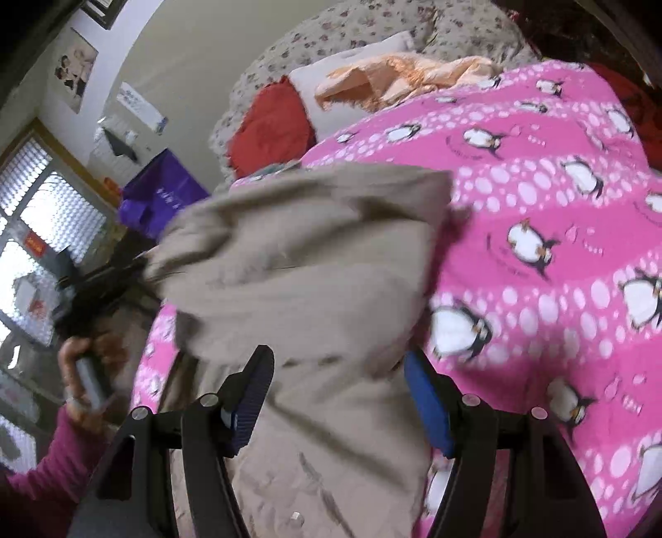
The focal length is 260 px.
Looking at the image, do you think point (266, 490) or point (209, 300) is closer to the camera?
point (266, 490)

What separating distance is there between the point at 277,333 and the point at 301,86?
0.757 metres

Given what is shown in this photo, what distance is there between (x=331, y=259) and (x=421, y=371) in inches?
5.46

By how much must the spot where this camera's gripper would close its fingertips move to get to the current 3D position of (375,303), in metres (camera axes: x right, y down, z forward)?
(0.027, -0.023, 0.047)

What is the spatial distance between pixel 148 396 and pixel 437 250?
615 millimetres

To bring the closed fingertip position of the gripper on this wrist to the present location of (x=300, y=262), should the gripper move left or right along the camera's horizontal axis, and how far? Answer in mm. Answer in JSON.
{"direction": "left", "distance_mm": 33}

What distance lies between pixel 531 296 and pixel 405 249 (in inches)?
4.50

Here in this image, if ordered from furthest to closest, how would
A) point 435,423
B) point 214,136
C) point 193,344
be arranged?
point 214,136, point 193,344, point 435,423

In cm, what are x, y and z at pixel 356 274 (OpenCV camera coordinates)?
(1.5, -0.7, 19.1)

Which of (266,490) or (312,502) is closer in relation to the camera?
(312,502)

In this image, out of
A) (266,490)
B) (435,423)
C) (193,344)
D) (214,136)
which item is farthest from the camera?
(214,136)

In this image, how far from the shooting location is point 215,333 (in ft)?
0.998

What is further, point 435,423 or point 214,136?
point 214,136

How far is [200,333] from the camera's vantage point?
328mm

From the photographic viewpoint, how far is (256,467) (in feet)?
0.658

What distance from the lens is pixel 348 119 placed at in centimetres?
59.0

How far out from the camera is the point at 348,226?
206mm

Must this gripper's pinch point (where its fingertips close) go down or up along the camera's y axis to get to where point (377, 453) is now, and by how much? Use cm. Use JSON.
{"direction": "down", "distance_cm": 9.6}

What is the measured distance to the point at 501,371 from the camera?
0.153m

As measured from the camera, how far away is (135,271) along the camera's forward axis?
28.4 cm

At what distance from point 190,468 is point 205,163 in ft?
5.962

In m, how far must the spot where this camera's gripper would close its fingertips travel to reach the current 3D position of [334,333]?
0.059

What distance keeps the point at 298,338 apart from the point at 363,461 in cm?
11.6

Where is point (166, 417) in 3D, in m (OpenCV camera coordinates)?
(-0.056, 0.045, 0.062)

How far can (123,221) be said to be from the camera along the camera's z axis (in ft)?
2.041

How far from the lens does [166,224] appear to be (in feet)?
2.211

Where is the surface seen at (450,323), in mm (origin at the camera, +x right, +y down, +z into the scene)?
(90, 31, 183)
